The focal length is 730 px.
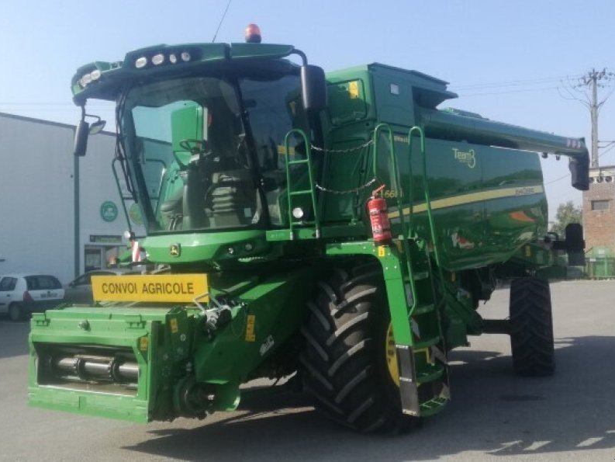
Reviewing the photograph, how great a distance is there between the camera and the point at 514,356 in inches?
398

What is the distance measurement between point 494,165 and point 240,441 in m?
5.01

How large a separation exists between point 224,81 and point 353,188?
5.48ft

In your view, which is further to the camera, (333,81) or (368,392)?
(333,81)

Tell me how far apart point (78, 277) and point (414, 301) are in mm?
21728

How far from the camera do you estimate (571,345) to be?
13167 millimetres

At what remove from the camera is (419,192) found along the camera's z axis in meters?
7.89

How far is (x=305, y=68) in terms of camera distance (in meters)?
6.27

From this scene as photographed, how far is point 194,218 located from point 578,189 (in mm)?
8356

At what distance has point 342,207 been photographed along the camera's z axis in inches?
289

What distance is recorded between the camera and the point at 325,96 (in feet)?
20.9

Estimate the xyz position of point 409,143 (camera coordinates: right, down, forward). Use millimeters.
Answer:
(983, -842, 6981)

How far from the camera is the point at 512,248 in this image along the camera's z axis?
10002 mm

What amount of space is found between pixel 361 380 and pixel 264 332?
958 mm

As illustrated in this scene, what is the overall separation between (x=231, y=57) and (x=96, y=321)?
103 inches

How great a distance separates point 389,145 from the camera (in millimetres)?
7407

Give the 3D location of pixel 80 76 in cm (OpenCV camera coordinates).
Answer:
(-230, -156, 735)

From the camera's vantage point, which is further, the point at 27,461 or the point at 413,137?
the point at 413,137

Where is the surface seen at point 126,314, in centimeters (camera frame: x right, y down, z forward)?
(-155, 72, 622)

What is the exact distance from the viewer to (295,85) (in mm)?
7117
